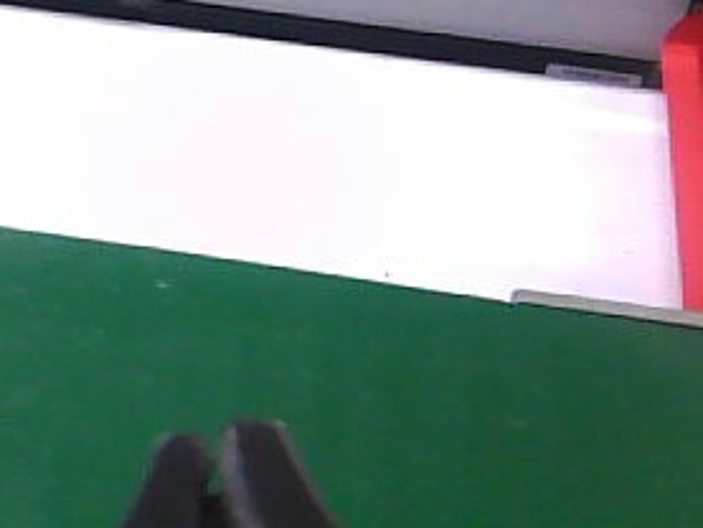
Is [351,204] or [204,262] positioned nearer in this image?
[204,262]

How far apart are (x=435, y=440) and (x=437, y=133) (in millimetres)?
195

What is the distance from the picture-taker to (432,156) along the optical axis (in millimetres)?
494

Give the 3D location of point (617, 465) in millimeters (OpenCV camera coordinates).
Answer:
(67, 51, 335)

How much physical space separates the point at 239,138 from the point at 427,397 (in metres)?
0.18

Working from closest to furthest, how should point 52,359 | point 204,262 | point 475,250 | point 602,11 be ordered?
point 52,359 < point 204,262 < point 475,250 < point 602,11

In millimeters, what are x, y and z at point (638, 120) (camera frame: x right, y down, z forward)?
(114, -58, 515)

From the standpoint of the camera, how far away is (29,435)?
12.66 inches

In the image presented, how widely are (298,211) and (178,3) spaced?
122 millimetres

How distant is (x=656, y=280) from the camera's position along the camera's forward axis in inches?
18.36

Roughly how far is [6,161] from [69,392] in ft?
0.55

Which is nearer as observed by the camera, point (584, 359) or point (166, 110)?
point (584, 359)

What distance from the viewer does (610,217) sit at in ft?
1.58

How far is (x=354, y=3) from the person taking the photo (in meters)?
0.52

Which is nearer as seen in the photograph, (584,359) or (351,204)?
(584,359)

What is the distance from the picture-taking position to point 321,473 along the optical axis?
0.33 meters

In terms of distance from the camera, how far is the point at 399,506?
321 millimetres

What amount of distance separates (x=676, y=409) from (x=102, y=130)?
0.809ft

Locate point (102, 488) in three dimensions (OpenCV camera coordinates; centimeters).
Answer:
(-6.3, 5.7, 31.5)

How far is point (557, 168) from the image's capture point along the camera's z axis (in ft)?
1.63

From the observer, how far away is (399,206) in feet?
1.56

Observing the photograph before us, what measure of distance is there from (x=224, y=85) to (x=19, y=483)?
23.6cm

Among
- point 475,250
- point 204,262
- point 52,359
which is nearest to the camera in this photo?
point 52,359
